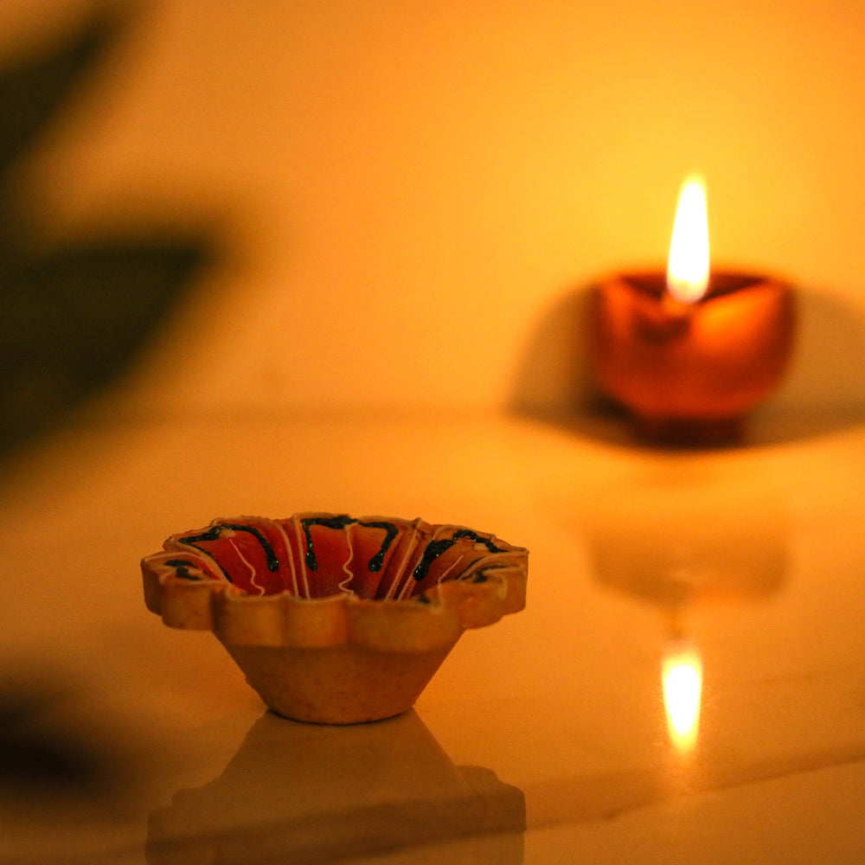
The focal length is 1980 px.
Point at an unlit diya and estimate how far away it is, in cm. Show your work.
Location: (336, 604)
Edge pixels: (146, 601), (522, 606)
Apparent size = √((522 - 146)² + (606 - 601)²) = 376 px
Physical size ≈ 7.3 cm
Depth = focal length · physical size / apparent size = 1980 · 7.3 / 376 = 38.4 cm
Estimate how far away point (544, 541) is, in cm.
51.9
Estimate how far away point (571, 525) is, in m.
0.533
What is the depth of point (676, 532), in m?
0.527
